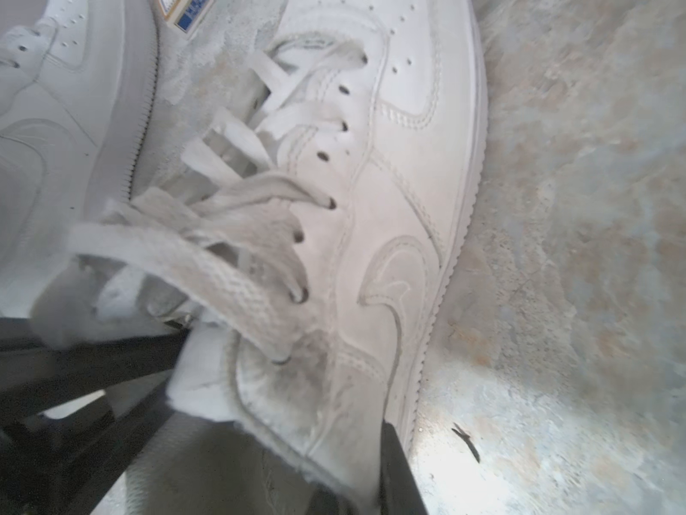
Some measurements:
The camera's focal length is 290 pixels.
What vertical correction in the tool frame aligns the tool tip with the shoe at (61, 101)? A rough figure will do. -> 99 millimeters up.
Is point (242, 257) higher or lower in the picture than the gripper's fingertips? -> Higher.
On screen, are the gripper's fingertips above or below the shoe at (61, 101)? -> Below.
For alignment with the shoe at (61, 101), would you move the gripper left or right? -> Left.
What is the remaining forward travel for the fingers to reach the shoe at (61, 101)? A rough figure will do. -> 184 millimeters.
